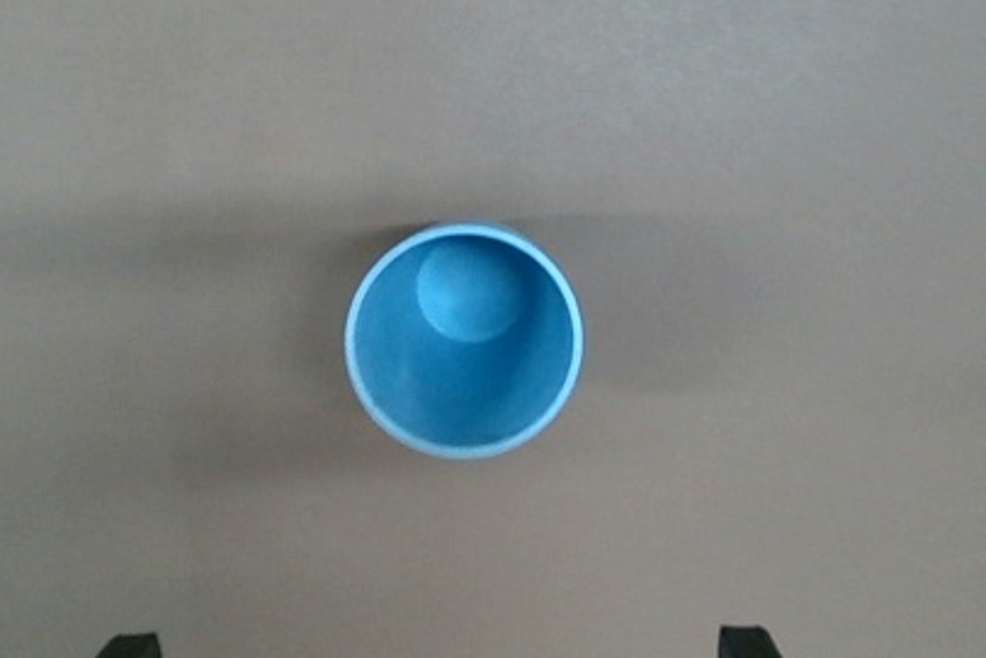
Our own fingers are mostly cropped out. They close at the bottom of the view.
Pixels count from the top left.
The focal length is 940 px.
In the camera's picture, would you move the gripper up or down to point at the blue cup?
up
How far forward, along the gripper's axis, is the blue cup from the tips of the jaws, in centimetres?
24.2 centimeters
